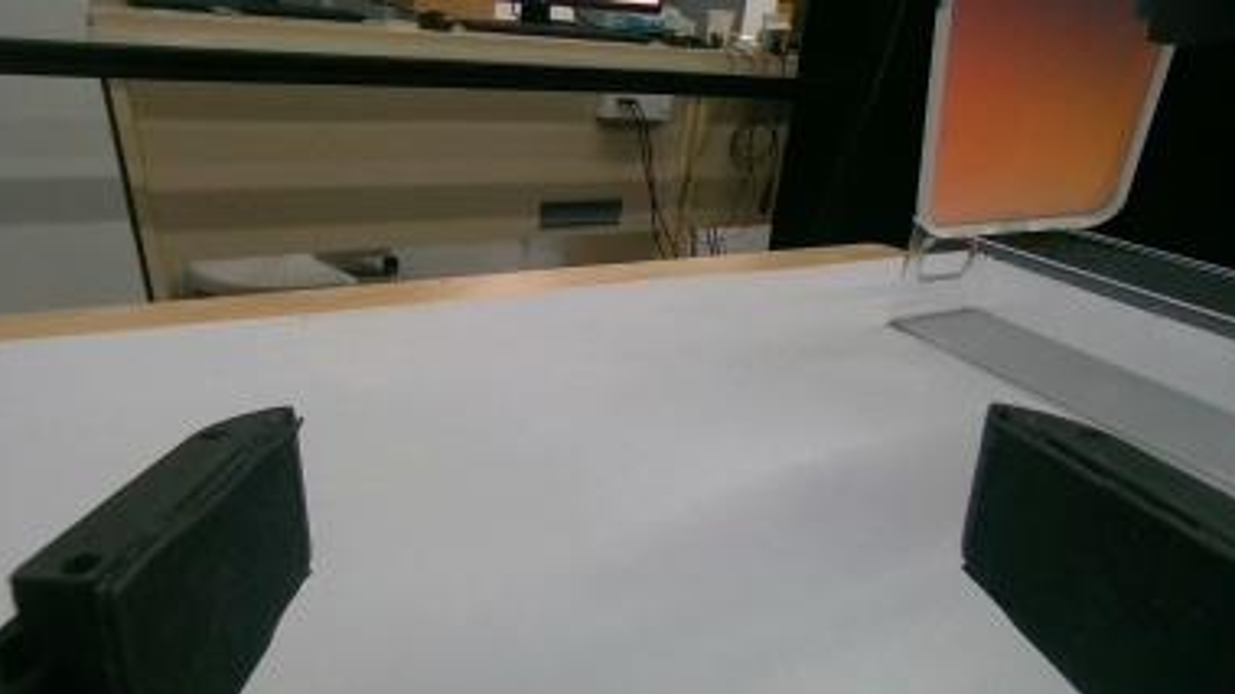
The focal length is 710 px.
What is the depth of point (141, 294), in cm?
129.5
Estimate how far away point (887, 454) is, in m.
0.328
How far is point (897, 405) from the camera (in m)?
0.374
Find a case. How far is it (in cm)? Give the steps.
Pixel: (1034, 112)
Endpoints: (927, 120), (1151, 120)
Span in pixels = 1151 - 927 = 224 px
Physical span ~ 8.2 cm
Depth = focal length * physical span / span in pixels = 710 * 8.2 / 224 = 26.0 cm
